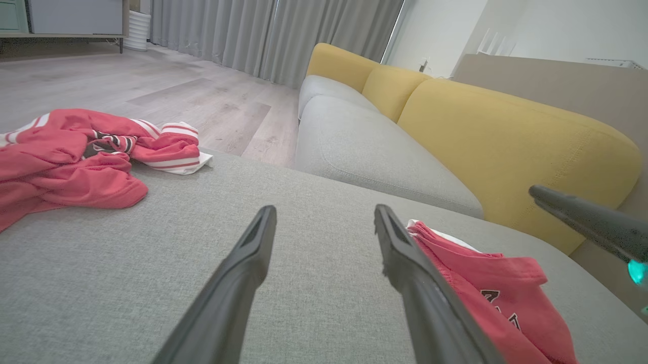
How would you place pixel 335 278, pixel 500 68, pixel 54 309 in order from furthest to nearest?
pixel 500 68, pixel 335 278, pixel 54 309

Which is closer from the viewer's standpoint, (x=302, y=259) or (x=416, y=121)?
(x=302, y=259)

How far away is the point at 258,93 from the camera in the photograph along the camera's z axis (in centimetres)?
257.7

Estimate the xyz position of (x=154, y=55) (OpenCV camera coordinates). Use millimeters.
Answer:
(-1830, -1477, 2566)

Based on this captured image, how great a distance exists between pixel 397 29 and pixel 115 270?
12.334 ft

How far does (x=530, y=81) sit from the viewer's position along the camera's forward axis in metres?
1.117

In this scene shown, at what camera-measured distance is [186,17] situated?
3025 millimetres

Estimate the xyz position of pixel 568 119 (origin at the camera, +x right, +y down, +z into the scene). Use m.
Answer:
(0.683, -0.209, 0.665)

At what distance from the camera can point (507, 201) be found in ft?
2.430

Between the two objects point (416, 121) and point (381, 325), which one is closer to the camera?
point (381, 325)

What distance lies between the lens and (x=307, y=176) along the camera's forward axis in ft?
1.535

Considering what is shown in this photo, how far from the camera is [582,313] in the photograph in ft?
1.131

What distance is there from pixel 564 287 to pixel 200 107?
6.325 feet

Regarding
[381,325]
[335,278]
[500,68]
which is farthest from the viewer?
[500,68]

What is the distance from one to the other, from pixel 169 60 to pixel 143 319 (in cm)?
323.0

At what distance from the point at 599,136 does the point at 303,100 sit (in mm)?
1585

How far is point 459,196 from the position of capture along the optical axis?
733mm

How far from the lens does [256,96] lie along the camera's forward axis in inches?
95.18

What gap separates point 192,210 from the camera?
271 millimetres

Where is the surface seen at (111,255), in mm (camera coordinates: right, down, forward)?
(-178, 52, 199)

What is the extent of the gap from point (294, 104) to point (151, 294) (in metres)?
2.679

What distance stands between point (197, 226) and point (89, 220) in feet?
0.303
